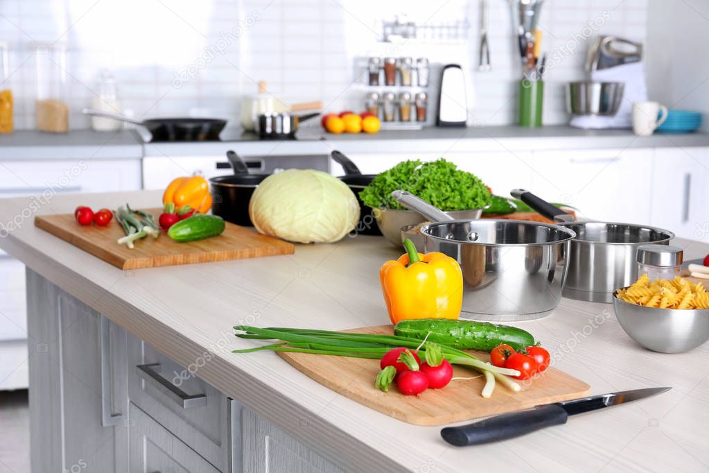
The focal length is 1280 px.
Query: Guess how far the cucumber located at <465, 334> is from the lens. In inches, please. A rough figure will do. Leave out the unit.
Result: 60
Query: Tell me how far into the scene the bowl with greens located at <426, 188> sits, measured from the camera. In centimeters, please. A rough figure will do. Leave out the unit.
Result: 212
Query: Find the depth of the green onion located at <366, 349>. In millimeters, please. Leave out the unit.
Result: 1498
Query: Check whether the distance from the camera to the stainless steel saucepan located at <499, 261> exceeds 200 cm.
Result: No
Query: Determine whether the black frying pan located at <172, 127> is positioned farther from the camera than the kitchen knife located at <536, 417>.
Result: Yes
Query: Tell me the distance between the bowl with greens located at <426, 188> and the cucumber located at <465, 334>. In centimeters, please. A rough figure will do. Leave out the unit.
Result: 63
